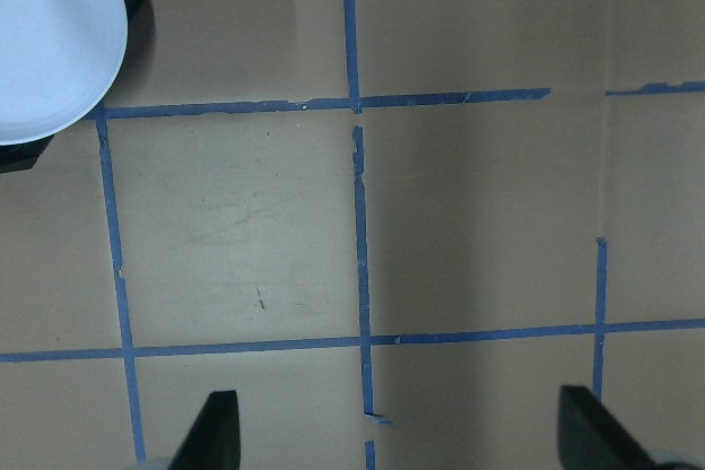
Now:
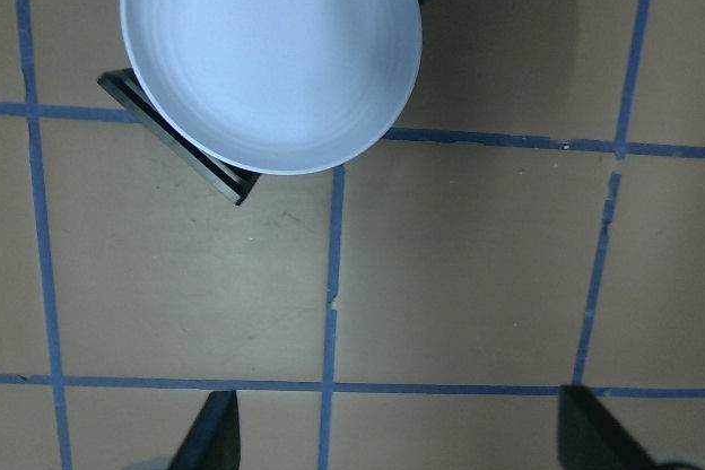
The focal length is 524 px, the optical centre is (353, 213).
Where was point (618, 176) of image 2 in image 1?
[360, 129]
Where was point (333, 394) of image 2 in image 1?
[135, 359]
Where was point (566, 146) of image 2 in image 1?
[304, 106]
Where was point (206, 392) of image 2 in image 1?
[19, 365]
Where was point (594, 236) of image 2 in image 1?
[350, 188]
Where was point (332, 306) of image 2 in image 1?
[119, 275]
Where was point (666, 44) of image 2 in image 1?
[375, 5]
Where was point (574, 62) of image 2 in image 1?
[294, 31]
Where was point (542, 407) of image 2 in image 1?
[339, 359]
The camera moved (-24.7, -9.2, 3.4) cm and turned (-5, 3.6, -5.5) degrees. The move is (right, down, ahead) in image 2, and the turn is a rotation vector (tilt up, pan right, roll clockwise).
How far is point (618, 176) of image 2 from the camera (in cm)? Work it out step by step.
Same point in image 1: (360, 129)
Lens distortion: small
With the camera's turn undone = (360, 129) rotated by (5, -3.6, 5.5) degrees = (337, 81)
Parallax in x = 337 − 618 = -281 px
Pixels from centre = 337 − 353 = -16 px
Depth = (focal length × move right − pixels from centre × move ahead) / parallax = (524 × (-24.7) − (-16) × 3.4) / (-281) = (-12942.8 − (-54.4)) / (-281) = -12888.4 / (-281) = 45.9 cm
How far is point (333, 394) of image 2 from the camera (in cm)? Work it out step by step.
Same point in image 1: (135, 359)
Lens distortion: small
With the camera's turn undone = (135, 359) rotated by (5, -3.6, 5.5) degrees = (89, 291)
Parallax in x = 89 − 333 = -244 px
Pixels from centre = 89 − 353 = -264 px
Depth = (focal length × move right − pixels from centre × move ahead) / parallax = (524 × (-24.7) − (-264) × 3.4) / (-244) = (-12942.8 − (-897.6)) / (-244) = -12045.2 / (-244) = 49.4 cm
